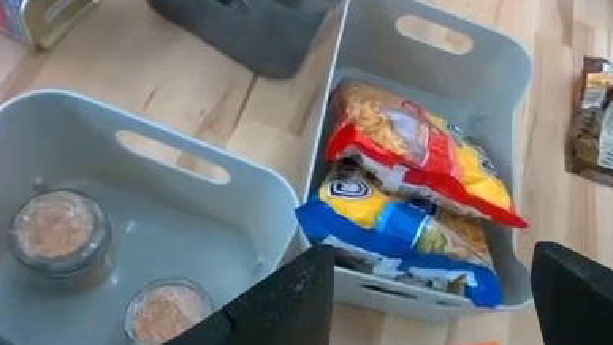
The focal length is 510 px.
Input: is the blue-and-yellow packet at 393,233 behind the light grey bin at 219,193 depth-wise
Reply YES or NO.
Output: NO
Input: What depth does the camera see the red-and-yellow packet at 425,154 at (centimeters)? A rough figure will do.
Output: 26cm
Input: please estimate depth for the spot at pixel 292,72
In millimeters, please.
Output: 373mm
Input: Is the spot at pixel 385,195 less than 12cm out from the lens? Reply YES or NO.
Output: NO
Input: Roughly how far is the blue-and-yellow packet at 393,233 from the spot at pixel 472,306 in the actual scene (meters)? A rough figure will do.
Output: 0.06m
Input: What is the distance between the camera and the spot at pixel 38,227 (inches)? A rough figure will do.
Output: 9in
